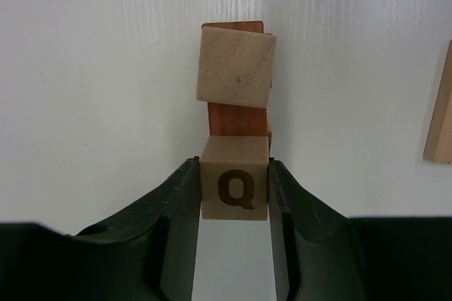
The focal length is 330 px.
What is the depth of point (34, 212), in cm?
25.6
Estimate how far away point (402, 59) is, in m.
0.235
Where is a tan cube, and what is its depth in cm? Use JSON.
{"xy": [234, 163], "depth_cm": 13.8}
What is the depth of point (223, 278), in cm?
27.6
